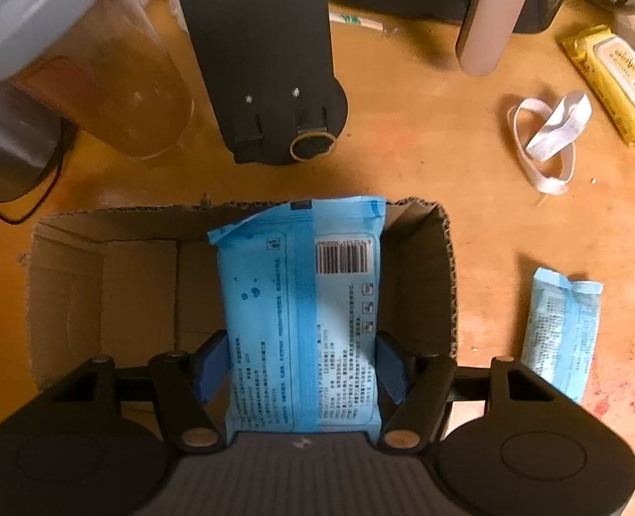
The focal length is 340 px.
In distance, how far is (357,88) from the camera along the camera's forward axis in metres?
0.224

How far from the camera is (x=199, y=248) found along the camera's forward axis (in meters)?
0.211

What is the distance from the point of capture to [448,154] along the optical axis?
0.717ft

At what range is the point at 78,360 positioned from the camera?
7.21 inches

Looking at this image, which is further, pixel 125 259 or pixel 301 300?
pixel 125 259

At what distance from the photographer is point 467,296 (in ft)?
0.689

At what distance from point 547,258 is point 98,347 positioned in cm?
33.0

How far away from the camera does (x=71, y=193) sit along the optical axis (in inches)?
8.82

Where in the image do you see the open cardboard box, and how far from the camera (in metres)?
(69, 286), 0.180 metres

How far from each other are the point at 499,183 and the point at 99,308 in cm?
29.7

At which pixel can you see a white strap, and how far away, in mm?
[546, 136], 199 mm

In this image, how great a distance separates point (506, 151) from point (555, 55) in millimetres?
145

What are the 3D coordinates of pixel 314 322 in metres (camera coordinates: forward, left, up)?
(0.112, 0.001, -0.021)

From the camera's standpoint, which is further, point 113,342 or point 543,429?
point 113,342

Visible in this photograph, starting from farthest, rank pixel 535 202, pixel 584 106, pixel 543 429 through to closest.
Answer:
1. pixel 535 202
2. pixel 584 106
3. pixel 543 429

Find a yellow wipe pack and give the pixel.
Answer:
[621, 81]

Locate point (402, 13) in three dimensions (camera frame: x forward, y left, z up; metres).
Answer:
(0.223, -0.071, 0.198)

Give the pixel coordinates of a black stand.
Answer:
(264, 53)

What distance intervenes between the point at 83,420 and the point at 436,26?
32.1cm

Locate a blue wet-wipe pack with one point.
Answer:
(302,314)

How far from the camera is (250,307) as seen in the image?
0.367 feet

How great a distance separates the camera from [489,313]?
0.685 ft
